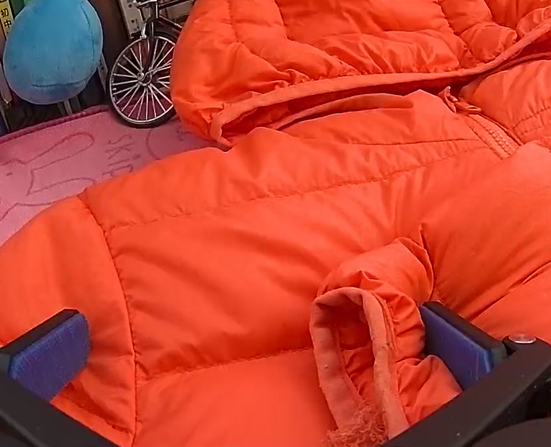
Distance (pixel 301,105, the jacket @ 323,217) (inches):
3
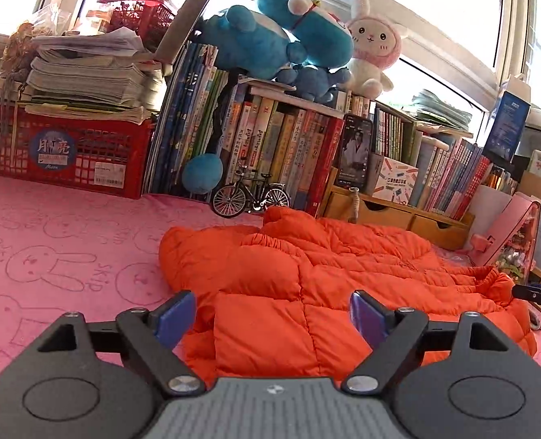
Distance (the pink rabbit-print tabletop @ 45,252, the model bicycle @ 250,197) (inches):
15
